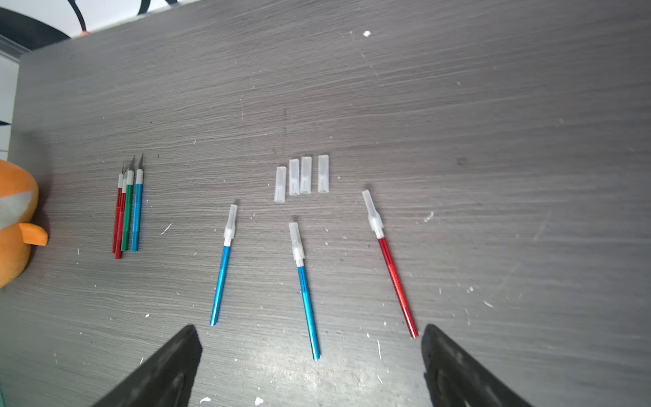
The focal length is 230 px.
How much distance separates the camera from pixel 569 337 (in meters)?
0.19

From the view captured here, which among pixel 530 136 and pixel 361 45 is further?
pixel 361 45

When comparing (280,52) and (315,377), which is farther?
(280,52)

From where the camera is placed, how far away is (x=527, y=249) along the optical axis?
20.9cm

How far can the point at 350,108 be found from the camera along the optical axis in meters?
0.27

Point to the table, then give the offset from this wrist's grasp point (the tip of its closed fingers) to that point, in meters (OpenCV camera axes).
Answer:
[493,140], offset (0.179, -0.111, 0.132)

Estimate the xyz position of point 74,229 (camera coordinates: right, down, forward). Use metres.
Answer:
(-0.413, 0.038, 0.391)

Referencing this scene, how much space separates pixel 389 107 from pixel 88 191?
49.8 cm

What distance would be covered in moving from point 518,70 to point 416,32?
11.1 cm

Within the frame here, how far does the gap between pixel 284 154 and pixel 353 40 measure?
0.514 feet

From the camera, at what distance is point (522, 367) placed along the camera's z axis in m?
0.20

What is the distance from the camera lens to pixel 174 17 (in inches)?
14.96

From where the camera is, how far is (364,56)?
27.6 centimetres

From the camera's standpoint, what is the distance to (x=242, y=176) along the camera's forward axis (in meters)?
0.30

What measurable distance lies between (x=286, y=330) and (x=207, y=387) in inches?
5.15

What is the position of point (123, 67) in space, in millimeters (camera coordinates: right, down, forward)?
(-338, -228, 403)

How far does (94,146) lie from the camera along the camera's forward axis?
0.40 meters
